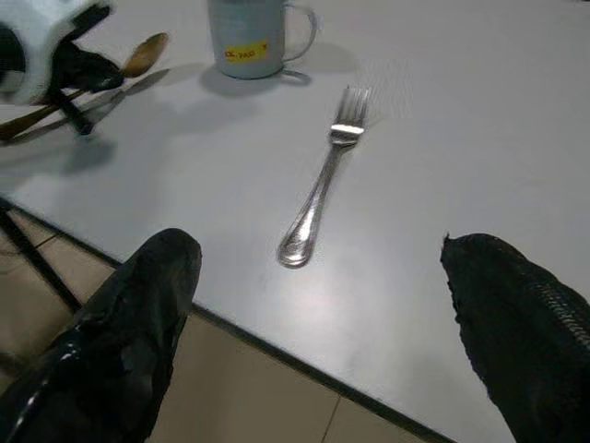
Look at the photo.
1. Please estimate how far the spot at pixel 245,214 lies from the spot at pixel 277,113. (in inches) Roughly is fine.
5 in
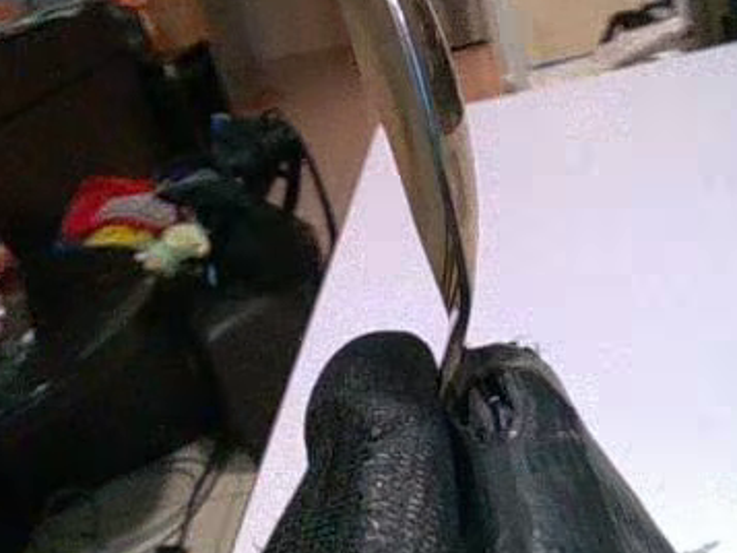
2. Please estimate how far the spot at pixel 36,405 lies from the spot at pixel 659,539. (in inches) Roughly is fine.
43 in
